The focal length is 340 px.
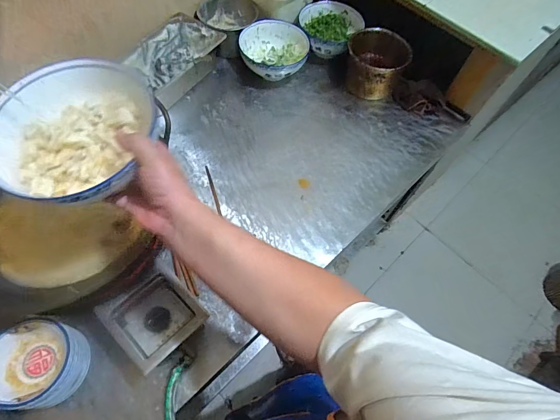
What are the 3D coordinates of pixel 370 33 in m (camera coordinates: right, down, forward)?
(0.255, -0.499, 0.957)

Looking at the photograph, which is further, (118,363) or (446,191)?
(446,191)

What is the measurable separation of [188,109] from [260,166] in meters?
0.265

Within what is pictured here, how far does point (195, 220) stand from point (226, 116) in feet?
2.062

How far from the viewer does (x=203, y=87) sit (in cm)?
98.7

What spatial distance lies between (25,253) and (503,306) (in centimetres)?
183.5

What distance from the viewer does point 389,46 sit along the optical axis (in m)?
0.921

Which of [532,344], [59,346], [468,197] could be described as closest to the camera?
[59,346]

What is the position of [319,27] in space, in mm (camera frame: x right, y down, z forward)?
(121, -558, 1036)

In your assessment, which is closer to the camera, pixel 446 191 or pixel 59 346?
pixel 59 346

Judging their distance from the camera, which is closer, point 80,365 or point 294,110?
point 80,365

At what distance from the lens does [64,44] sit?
793 mm

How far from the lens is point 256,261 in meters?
0.364

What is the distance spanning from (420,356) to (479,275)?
171.5 centimetres

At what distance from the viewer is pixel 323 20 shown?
1.044 m

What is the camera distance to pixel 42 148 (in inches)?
16.67

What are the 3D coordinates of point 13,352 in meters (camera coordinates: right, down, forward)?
(-0.432, 0.231, 0.549)

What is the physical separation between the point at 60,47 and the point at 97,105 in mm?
492

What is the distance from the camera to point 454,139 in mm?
966

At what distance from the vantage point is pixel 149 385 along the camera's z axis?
620mm

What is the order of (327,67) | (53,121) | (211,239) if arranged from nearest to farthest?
(211,239)
(53,121)
(327,67)

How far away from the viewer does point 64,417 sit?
59.0cm

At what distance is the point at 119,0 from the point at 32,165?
0.624 metres
